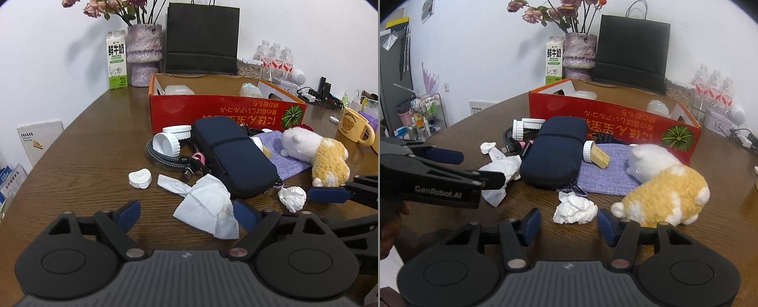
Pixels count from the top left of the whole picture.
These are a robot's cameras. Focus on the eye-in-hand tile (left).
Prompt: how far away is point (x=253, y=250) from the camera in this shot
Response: Roughly 0.060m.

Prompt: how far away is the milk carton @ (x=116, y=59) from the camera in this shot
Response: Roughly 0.542m.

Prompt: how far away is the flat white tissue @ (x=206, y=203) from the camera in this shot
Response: Roughly 0.165m.

